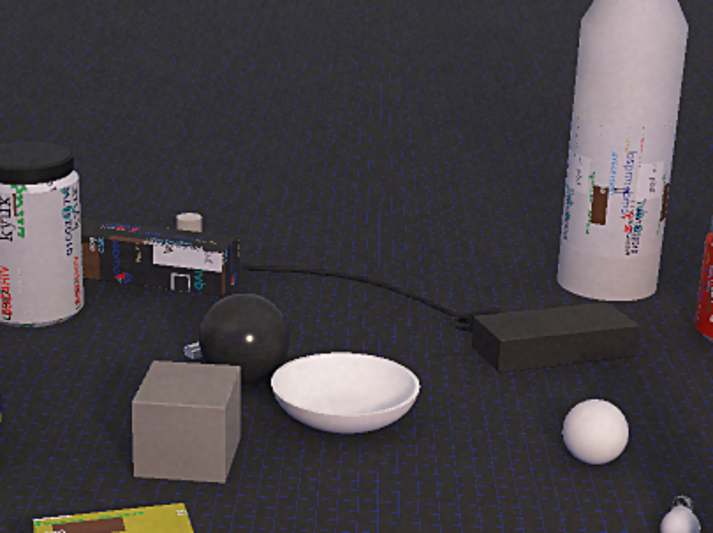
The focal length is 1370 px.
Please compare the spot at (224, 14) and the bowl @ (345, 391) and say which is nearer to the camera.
the bowl @ (345, 391)
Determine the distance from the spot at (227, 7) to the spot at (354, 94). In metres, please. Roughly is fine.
0.70 meters
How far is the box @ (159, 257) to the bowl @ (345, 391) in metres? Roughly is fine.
0.26 meters
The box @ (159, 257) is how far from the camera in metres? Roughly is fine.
1.18 meters
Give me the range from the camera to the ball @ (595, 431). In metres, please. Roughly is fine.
0.89 meters
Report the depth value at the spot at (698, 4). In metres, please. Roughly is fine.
2.72 meters
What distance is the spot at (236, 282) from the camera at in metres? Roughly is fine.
1.21 meters
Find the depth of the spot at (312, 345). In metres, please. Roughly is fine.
1.08 meters
